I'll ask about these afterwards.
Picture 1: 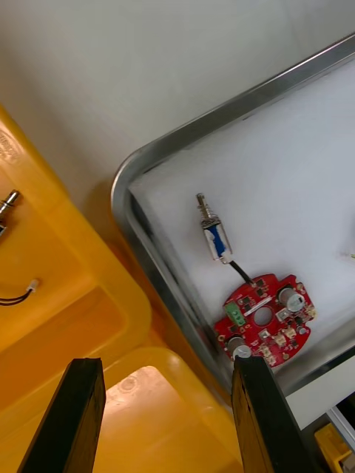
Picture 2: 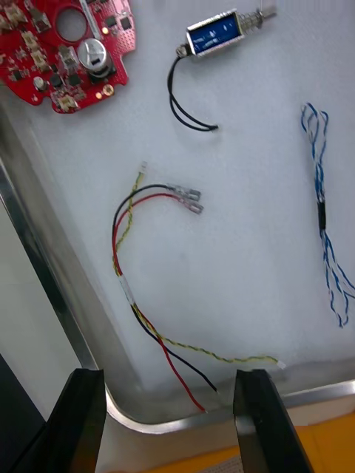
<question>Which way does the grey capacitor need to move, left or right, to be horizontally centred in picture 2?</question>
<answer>Right.</answer>
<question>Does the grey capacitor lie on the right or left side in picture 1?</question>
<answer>Right.</answer>
